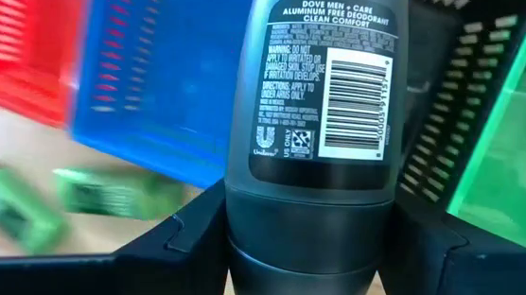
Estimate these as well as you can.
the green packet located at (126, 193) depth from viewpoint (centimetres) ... 24.9
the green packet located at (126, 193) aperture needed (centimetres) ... 3.9
